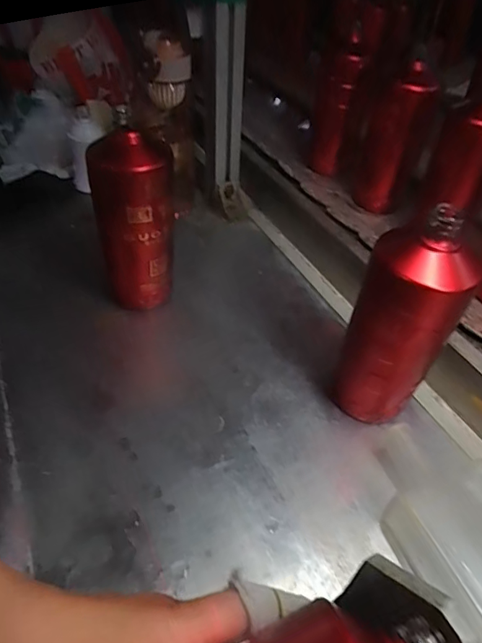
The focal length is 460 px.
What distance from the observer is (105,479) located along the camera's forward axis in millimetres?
387

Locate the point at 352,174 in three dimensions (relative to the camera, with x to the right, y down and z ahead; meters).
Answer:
(0.200, -0.263, 0.823)

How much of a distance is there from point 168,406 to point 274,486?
0.129 m

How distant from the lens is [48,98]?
741mm

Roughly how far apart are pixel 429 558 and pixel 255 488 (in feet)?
0.466

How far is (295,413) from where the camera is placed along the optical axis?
0.458 m

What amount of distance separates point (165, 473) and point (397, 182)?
1.798 ft

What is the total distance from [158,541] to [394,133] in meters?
0.614

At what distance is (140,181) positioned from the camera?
0.443 meters

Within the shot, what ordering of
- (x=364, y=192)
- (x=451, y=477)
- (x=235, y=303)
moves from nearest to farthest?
1. (x=451, y=477)
2. (x=235, y=303)
3. (x=364, y=192)

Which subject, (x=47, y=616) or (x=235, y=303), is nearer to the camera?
(x=47, y=616)

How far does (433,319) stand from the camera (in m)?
0.353

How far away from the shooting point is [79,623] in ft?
0.670

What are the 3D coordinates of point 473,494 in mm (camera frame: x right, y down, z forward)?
(180, 134, 355)

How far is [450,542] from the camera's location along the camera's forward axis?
0.330 meters

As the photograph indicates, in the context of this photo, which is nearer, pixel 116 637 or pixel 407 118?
pixel 116 637

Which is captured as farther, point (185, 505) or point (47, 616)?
point (185, 505)

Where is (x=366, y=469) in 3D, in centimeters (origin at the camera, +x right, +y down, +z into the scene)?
(11.4, 13.4, 41.5)

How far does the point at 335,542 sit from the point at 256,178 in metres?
0.598

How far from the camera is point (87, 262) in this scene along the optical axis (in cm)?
55.2

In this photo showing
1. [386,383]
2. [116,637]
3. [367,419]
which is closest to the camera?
[116,637]

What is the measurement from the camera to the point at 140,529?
361mm

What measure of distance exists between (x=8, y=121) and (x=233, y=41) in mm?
384
